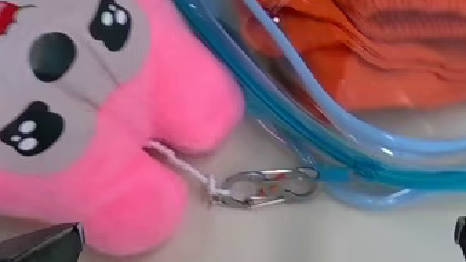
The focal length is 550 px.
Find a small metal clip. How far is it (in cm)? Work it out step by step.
Position in the image: (254, 189)
Edge pixels: (220, 193), (320, 183)
Size in pixels = √((320 - 220)² + (193 - 183)²) = 100 px
Physical size ≈ 3.6 cm
Distance from the camera = focal length · physical size / size in pixels = 550 · 3.6 / 100 = 19.8 cm
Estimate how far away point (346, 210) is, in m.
0.20
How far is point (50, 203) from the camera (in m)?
0.15
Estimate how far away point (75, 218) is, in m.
0.16
